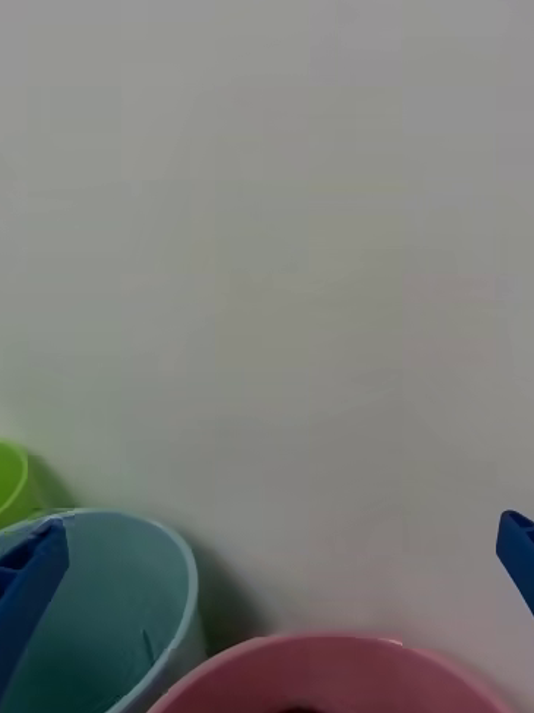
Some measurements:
| measured depth of the spot at <265, 495> (centimetres) | 29.0 |
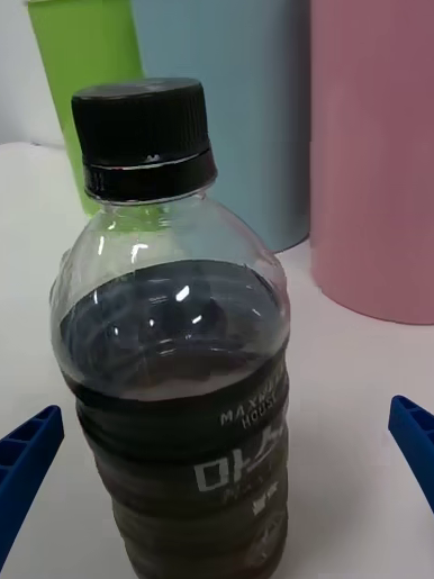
| measured depth of the spot at <346, 18> (centimetres) | 23.6 |
